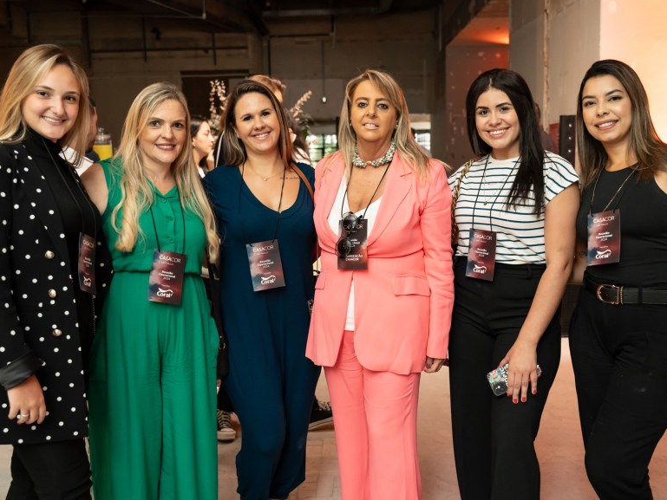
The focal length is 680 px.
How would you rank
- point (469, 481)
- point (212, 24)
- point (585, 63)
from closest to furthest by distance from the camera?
point (469, 481), point (585, 63), point (212, 24)

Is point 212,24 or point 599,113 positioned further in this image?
point 212,24

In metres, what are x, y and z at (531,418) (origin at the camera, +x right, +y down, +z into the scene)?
(0.59, 0.51, 2.05)

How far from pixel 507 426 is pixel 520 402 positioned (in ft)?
0.27

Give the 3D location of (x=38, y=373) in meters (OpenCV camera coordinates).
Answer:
(-0.75, 0.32, 1.75)

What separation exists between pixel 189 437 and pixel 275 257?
0.64 m

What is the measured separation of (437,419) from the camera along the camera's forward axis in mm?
3791

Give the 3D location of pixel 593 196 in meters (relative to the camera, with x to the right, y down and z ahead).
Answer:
(0.77, -0.16, 2.02)

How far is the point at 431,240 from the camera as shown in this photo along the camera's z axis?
2.13 meters

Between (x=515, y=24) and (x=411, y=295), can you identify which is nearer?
(x=411, y=295)

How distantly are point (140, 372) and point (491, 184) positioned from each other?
4.02 ft

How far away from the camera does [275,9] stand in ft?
45.0

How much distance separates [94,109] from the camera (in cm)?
347

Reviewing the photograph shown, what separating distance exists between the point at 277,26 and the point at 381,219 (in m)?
13.0

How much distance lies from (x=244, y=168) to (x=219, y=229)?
0.84 ft

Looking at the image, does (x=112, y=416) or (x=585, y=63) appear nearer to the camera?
(x=112, y=416)

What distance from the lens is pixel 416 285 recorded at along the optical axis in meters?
2.12

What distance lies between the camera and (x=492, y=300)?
208 centimetres

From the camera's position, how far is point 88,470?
1843 mm

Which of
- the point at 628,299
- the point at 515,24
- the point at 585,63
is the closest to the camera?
the point at 628,299

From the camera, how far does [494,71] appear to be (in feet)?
6.88

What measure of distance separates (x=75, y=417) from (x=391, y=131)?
128 cm

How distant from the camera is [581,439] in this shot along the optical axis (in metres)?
3.45
